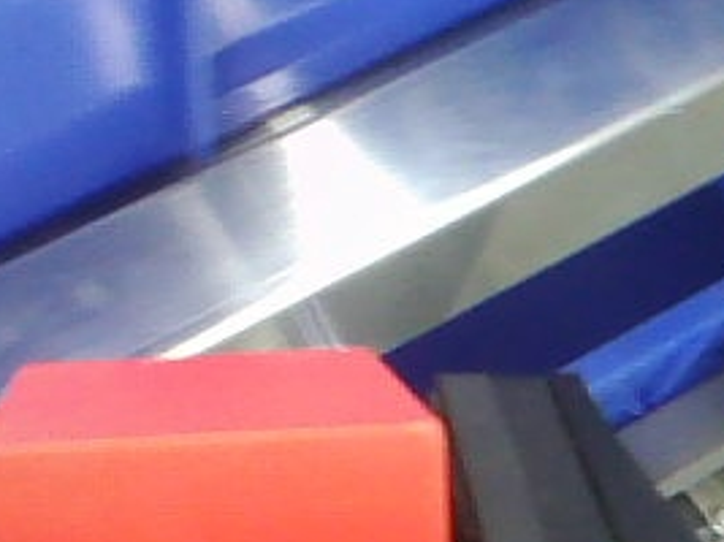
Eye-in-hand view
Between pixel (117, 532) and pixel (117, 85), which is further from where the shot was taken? pixel (117, 85)
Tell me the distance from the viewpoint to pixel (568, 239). approximately 0.331 m
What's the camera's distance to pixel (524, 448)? approximately 0.104 m
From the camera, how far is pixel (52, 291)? approximately 0.276 m
